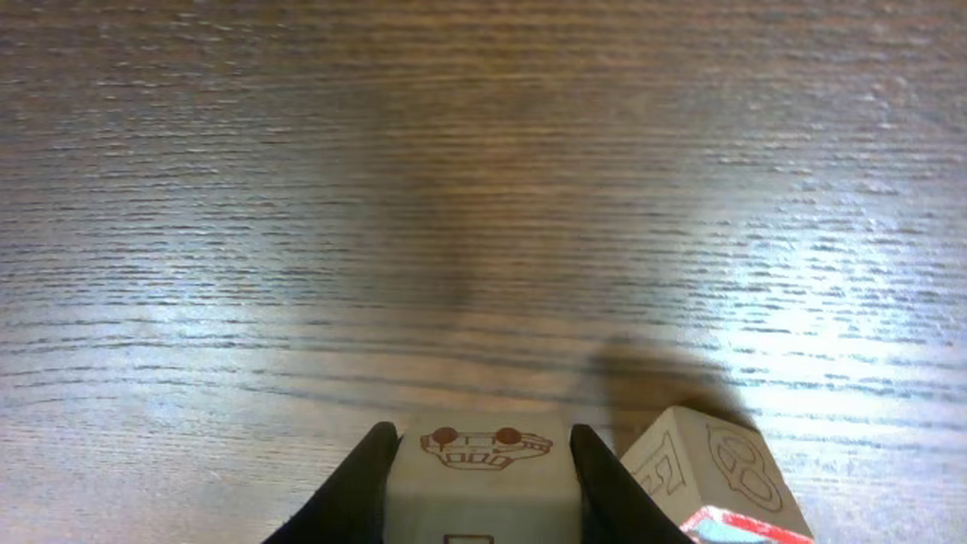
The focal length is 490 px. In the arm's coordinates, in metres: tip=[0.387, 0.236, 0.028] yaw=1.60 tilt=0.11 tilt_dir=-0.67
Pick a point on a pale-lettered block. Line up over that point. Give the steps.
Pale-lettered block: pixel (481, 484)
Going straight down, the gripper lands at: (489, 336)
Offset right in the image ≈ 0.001 m
Offset up in the image ≈ 0.014 m (measured parallel to the ground, though from here the point appears below the landing spot)
Image right, in the arm's axes = (cos(yaw), sin(yaw)) = (cos(1.60), sin(1.60)) = (-0.029, 1.000)
Image up, in the arm's axes = (-sin(yaw), cos(yaw)) = (-1.000, -0.029)
Move = offset right × image right + offset up × image up = 0.001 × (-0.029, 1.000) + 0.014 × (-1.000, -0.029) = (-0.014, 0.001) m
Goal = tip + move = (0.387, 0.236) + (-0.014, 0.001) = (0.373, 0.237) m
Distance to move = √((-0.014)² + 0.001²) = 0.014 m
Lined up before the move (within 0.02 m)? 0.014 < 0.02, so yes
